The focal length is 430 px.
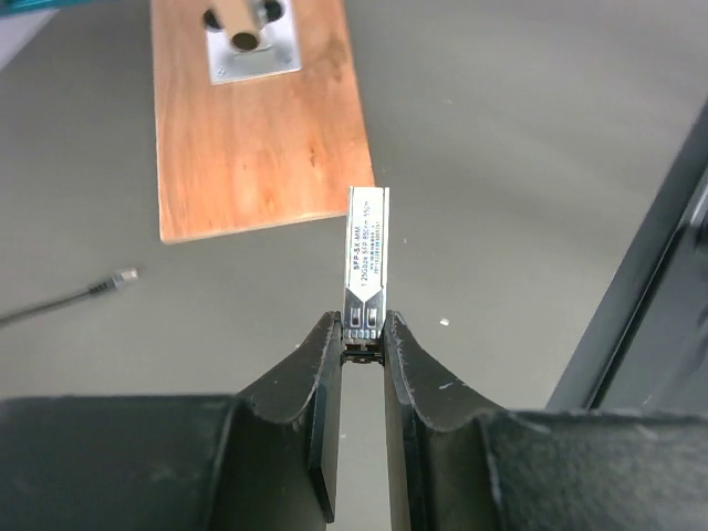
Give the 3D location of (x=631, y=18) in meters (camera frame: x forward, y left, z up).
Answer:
(0.503, -0.319, 0.292)

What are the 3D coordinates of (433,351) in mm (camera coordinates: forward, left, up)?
(413, -70, -81)

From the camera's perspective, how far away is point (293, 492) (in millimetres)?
60

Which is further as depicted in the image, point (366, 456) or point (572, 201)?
point (572, 201)

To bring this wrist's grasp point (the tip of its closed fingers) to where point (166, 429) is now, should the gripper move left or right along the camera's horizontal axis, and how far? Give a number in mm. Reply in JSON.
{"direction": "left", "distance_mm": 16}

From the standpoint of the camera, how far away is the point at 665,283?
42.4 cm

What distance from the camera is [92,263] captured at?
43.6 centimetres

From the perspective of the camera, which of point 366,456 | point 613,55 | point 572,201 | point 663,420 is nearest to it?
point 663,420

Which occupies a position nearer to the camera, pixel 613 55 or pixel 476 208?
pixel 476 208

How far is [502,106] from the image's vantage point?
18.72 inches

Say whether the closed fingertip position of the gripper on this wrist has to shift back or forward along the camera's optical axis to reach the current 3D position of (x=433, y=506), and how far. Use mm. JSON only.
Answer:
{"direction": "back", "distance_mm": 97}

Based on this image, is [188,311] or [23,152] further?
[23,152]

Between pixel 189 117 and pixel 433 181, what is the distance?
0.272 meters

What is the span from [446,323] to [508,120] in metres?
0.236

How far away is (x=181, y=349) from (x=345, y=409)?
0.551ft

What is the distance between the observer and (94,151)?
18.37 inches

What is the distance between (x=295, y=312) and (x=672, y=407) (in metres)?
0.361

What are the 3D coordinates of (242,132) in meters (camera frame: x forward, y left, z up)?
(0.461, 0.125, 0.143)

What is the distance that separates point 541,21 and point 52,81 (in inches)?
22.47

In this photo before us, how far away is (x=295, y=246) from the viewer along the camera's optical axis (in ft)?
1.439

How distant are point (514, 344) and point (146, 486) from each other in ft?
1.384

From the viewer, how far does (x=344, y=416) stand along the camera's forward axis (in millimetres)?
400

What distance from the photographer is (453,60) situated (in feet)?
1.609

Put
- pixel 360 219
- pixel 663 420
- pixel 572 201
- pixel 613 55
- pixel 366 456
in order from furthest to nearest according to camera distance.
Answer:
pixel 613 55 > pixel 572 201 > pixel 366 456 > pixel 360 219 > pixel 663 420

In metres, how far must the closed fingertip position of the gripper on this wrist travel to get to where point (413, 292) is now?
0.282

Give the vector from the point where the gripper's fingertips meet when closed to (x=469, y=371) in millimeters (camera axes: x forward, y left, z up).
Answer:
(260, -103, -80)

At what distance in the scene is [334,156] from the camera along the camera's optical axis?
17.81 inches
